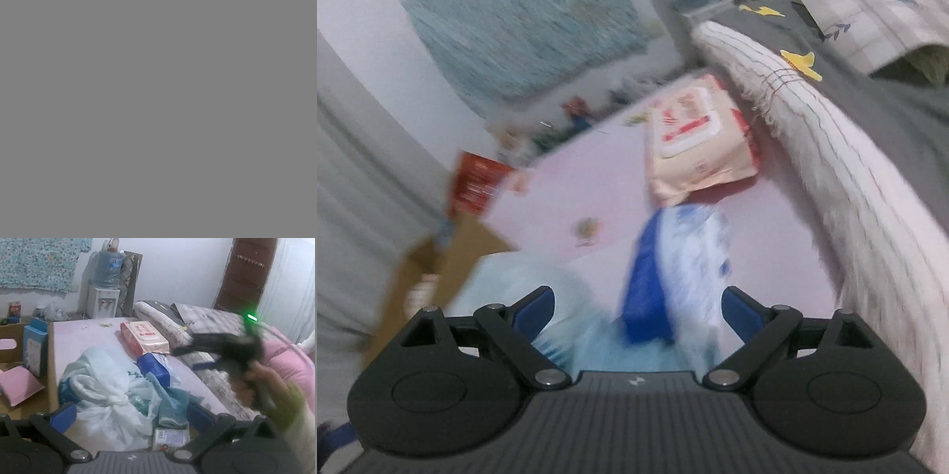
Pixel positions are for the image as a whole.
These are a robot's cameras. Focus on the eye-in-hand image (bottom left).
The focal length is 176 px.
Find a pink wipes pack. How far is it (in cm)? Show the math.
Pixel: (144, 339)
Endpoints: (124, 340), (162, 336)
Span in the image = √((162 - 124)² + (340 - 336)²) = 38 px
Physical span ≈ 13.2 cm
Depth = focal length · physical span / span in the image = 176 · 13.2 / 38 = 61.1 cm
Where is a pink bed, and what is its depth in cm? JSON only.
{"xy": [83, 336], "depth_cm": 60.7}
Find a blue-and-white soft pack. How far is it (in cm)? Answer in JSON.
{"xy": [154, 368], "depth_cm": 44.0}
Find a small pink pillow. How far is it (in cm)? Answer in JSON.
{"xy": [18, 385], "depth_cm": 32.0}
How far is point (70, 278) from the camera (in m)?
1.619
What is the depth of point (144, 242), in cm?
168.0
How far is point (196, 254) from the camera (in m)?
2.016
